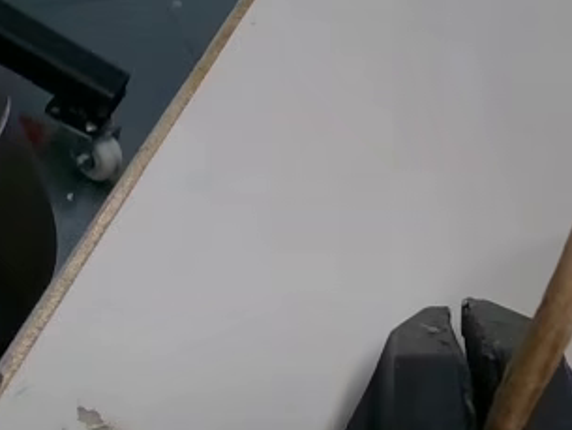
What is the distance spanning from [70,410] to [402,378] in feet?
0.124

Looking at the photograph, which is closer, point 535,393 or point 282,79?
point 535,393

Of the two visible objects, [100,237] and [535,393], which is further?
[100,237]

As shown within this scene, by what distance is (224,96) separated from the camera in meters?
0.111

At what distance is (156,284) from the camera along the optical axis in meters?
0.095

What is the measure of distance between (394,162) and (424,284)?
21 mm

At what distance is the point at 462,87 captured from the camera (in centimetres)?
13.0

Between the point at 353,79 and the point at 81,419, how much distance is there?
6.7cm

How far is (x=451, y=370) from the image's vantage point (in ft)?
0.245

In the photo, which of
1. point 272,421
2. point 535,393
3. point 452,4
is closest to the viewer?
point 535,393

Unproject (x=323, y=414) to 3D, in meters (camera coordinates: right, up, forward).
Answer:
(0.005, -0.026, 0.096)

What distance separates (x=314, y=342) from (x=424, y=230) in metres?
0.028

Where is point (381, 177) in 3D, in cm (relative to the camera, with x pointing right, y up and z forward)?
(1.5, 0.6, 11.5)

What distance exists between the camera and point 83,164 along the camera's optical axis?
2.971 ft

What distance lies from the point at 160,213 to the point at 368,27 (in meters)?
0.052

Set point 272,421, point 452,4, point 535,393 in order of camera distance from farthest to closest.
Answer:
point 452,4
point 272,421
point 535,393

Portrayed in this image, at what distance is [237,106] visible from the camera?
0.111 metres

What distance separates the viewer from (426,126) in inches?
4.84

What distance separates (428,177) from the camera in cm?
11.9

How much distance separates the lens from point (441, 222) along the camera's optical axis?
116 millimetres

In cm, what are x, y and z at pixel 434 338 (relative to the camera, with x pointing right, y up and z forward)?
(1.7, -1.4, 8.3)

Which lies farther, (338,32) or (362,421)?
(338,32)
